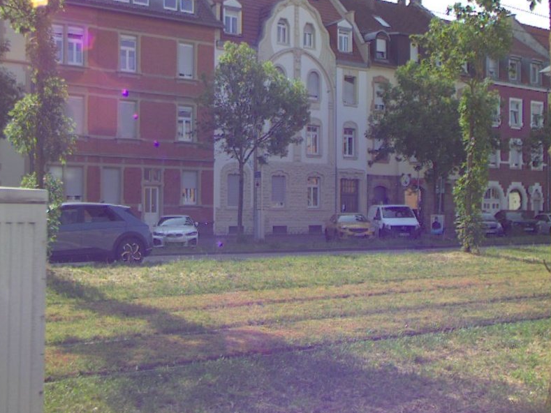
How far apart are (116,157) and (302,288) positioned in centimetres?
2620

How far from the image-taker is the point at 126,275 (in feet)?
43.4

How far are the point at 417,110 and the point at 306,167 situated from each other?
31.9 ft

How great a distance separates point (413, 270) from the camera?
624 inches

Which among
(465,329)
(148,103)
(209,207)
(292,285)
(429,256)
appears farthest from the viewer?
(209,207)

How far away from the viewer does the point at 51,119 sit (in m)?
13.2

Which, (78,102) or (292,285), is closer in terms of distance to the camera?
(292,285)

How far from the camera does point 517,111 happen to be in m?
57.9

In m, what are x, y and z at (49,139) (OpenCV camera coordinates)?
(-4.45, -1.27, 13.09)

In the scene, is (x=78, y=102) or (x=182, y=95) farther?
(x=182, y=95)

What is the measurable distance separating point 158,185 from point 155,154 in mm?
1693

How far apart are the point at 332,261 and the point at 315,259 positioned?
0.45m

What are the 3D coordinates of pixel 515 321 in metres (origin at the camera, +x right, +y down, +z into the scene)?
(2.90, 1.36, 8.93)

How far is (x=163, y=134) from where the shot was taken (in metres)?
38.3

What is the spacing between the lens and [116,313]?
29.9ft

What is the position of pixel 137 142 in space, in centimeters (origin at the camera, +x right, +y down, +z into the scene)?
(-766, -338, 3732)

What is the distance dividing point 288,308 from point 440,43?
49.3 ft

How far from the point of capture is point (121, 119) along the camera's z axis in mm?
36905

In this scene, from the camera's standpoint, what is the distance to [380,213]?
113ft

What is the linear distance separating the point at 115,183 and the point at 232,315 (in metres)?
28.8

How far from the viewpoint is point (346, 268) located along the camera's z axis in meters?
15.7

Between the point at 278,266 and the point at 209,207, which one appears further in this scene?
the point at 209,207

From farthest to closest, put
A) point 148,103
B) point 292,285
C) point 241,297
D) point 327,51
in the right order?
point 327,51
point 148,103
point 292,285
point 241,297
